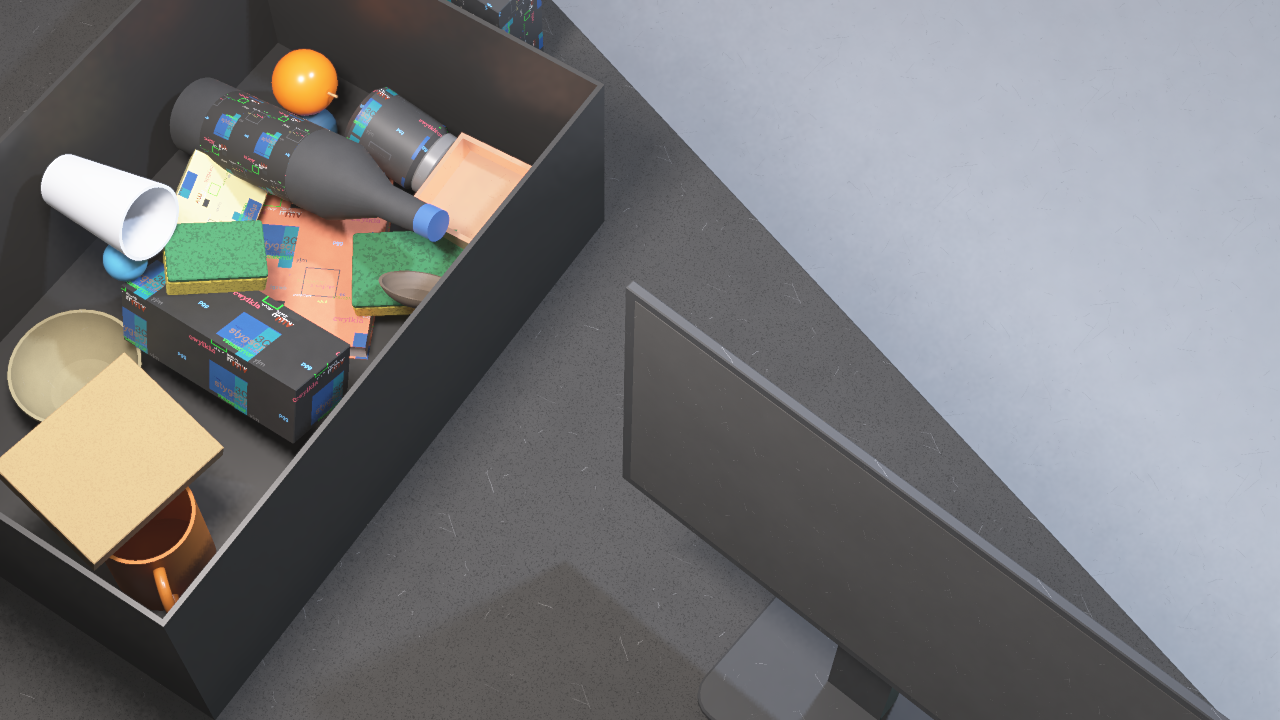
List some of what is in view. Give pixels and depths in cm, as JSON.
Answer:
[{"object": "bottle", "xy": [294, 158], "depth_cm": 176.9}, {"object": "ball", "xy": [122, 265], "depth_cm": 169.9}]

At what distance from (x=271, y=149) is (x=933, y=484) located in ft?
2.214

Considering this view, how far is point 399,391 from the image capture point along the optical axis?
5.391ft

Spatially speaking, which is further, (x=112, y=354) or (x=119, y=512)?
(x=112, y=354)

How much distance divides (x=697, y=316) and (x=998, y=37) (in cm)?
148.6

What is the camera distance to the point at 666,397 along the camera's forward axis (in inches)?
56.94

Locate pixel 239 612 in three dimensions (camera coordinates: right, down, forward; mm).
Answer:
(-324, 204, 1577)

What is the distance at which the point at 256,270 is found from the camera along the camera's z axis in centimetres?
171.6

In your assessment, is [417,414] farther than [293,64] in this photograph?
No

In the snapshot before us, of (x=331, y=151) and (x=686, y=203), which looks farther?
(x=686, y=203)

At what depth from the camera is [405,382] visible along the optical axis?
1.645m

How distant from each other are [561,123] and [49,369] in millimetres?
522

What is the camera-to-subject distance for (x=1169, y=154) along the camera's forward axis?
10.000ft

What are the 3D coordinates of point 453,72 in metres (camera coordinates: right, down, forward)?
(-0.175, -0.270, 1.832)

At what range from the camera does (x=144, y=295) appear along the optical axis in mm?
1714

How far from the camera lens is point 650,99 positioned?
3083mm

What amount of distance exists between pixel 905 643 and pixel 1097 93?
6.021ft

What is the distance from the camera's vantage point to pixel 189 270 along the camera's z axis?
170.0cm
